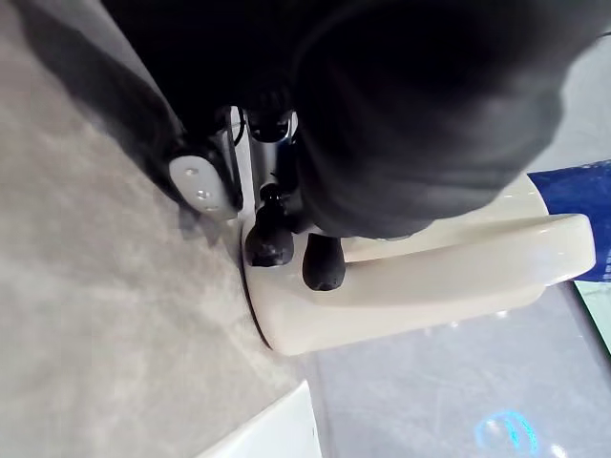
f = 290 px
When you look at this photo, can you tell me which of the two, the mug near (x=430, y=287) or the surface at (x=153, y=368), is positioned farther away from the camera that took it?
The mug near (x=430, y=287) is the farther one.
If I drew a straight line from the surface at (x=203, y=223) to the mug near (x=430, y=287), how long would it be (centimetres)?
Roughly 9.6cm in a straight line.
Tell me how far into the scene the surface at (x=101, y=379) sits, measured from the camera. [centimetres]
4.7cm, roughly.
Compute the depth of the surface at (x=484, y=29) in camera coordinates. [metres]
About 0.037m.
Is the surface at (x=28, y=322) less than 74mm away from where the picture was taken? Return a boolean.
true
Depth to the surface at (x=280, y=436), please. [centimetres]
Approximately 12.9cm.
